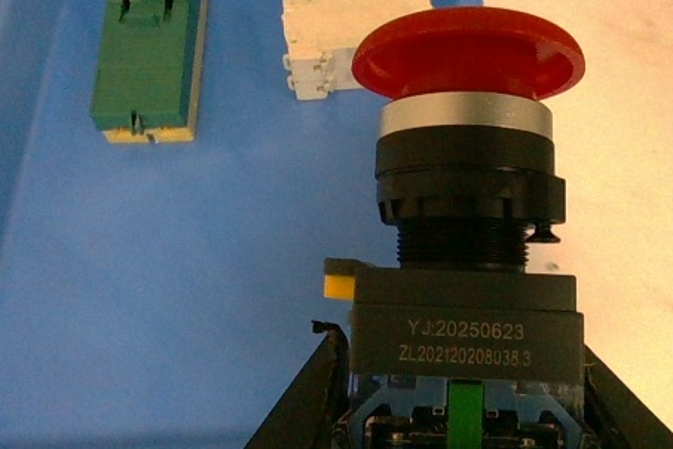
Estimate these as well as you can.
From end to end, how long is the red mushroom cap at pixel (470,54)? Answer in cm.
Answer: Approx. 3.3 cm.
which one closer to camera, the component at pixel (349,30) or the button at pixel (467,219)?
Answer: The button.
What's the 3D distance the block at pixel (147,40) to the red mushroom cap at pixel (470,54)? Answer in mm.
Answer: Approx. 256 mm.
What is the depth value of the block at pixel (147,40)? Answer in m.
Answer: Approx. 0.295 m.
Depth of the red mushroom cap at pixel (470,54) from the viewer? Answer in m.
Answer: Approx. 0.085 m.
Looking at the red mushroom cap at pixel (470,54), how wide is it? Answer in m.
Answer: Approx. 0.012 m.
